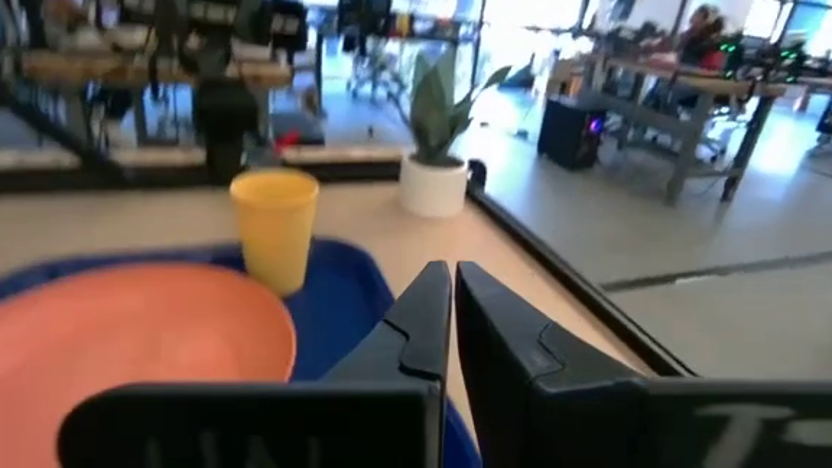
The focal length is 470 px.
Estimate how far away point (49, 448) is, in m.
0.256
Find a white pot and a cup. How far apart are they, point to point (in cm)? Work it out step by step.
White pot: at (434, 185), depth ≈ 55.6 cm
Cup: at (285, 233), depth ≈ 37.1 cm
Offset across the image ≈ 13.3 cm
Depth offset = 55.6 − 37.1 = 18.5 cm
Straight-line distance = √(offset across the image² + depth offset²) = √(13.3² + 18.5²) = 22.8 cm
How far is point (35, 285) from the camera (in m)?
0.344
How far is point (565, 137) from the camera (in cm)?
361.1
